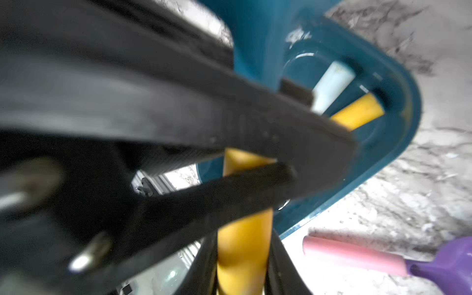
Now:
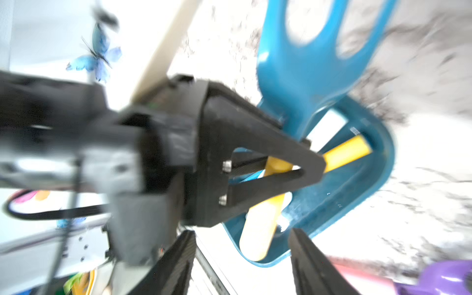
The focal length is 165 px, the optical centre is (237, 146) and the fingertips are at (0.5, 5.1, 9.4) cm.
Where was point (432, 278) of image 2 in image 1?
[451, 254]
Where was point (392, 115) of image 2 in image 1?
[416, 62]
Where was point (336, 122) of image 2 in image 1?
[344, 76]
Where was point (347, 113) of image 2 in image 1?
[355, 66]
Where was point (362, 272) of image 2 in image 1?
[367, 248]
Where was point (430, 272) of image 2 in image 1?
[449, 248]
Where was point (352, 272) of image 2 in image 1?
[357, 249]
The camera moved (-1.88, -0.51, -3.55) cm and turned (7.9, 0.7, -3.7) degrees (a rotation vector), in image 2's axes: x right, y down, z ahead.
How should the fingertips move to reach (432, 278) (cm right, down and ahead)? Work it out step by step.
Match in image 1: (451, 254)
Lens distortion: small
Corrected for the turn = (451, 254) rotated by (-7.9, -0.7, 3.7) degrees = (461, 303)
Disparity in x = 461 - 432 = 29 px
Pixels from centre = 461 - 237 = 224 px
Depth = (focal length × move right - pixels from centre × move ahead) / disparity = (165 × (-1.88) - 224 × (-3.55)) / 29 = (-310.2 - (-795.2)) / 29 = 485 / 29 = 16.7 cm
Right of the camera ≈ 19.8 cm
Down from the camera ≈ 12.5 cm
Offset = (right, down, depth) - fingertips = (19.8, 12.5, 16.7) - (0.5, 5.1, 9.4) = (19.3, 7.4, 7.3) cm
Between the fingers? no
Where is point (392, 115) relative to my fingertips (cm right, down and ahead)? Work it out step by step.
Match in image 1: (416, 62)
Lens distortion: small
Corrected for the turn = (416, 62) rotated by (-7.9, -0.7, 3.7) degrees = (407, 100)
Disparity in x = 407 - 392 = 15 px
Pixels from centre = 407 - 237 = 170 px
Depth = (focal length × move right - pixels from centre × move ahead) / disparity = (165 × (-1.88) - 170 × (-3.55)) / 15 = (-310.2 - (-603.5)) / 15 = 293.3 / 15 = 19.6 cm
Right of the camera ≈ 18.5 cm
Down from the camera ≈ -3.4 cm
Offset = (right, down, depth) - fingertips = (18.5, -3.4, 19.6) - (0.5, 5.1, 9.4) = (18.0, -8.5, 10.2) cm
Between the fingers? no
